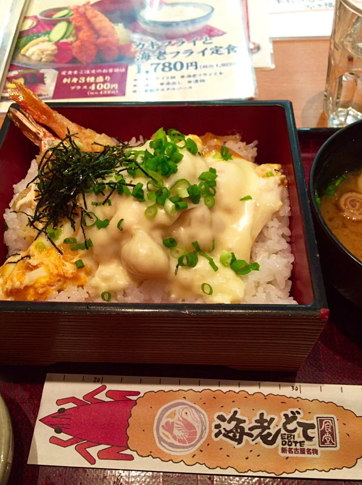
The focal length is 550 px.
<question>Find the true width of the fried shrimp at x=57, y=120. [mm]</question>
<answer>21</answer>
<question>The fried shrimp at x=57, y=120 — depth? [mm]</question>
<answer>300</answer>
